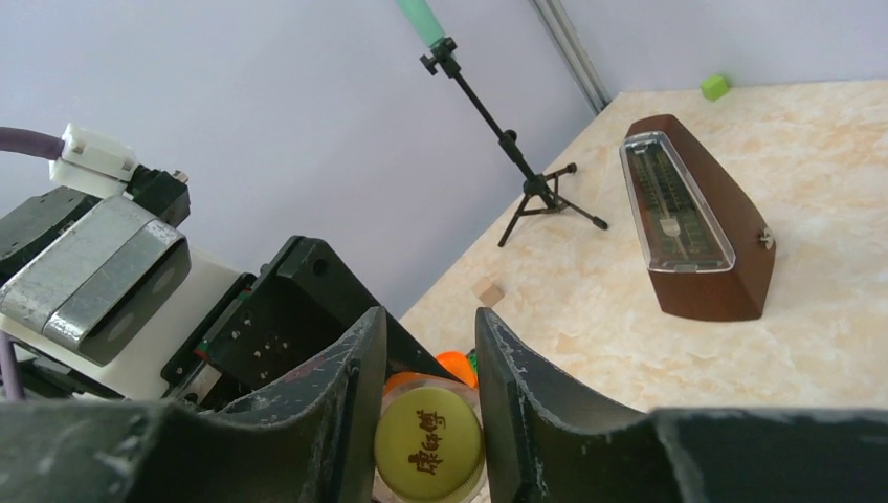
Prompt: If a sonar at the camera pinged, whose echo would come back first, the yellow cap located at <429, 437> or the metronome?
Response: The yellow cap.

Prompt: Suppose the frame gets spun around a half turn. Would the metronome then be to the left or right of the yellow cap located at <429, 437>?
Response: Left.

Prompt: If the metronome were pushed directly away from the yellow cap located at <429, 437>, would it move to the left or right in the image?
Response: Right.

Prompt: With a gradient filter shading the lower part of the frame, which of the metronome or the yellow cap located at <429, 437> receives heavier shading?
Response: The yellow cap.

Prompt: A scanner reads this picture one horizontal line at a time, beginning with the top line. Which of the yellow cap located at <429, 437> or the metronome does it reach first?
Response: The metronome.

